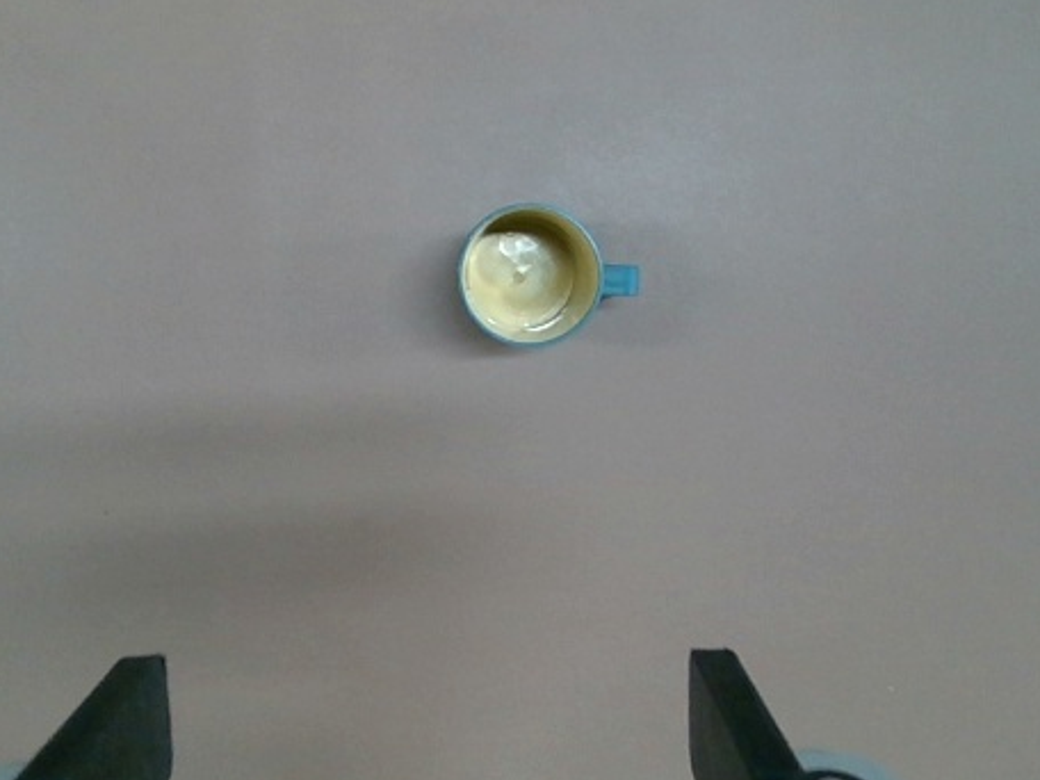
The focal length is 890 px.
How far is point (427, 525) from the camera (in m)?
0.608
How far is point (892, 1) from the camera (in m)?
0.586
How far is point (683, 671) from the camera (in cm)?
62.0
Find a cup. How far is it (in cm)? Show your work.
Pixel: (537, 279)
Opposite edges: (468, 311), (591, 237)
Size in pixels = √((591 − 468)² + (311 − 237)²) = 144 px
Real size ≈ 9.2 cm
Depth = focal length × real size / size in pixels = 890 × 9.2 / 144 = 56.9 cm
